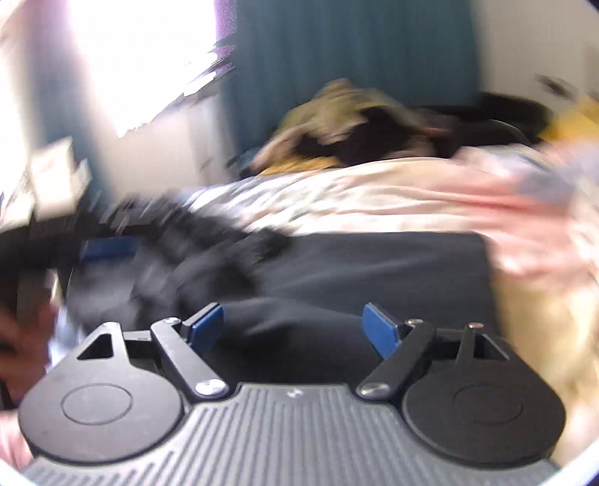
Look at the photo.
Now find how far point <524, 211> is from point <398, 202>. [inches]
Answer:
It's about 8.0in.
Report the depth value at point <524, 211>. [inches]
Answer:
Depth: 12.1in.
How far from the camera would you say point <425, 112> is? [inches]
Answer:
Roughly 50.4in.
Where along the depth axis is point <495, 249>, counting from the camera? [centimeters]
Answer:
The camera is 25.5cm from point <495, 249>.
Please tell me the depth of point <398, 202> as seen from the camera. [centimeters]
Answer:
I'd say 40.0cm.
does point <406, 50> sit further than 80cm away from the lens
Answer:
Yep
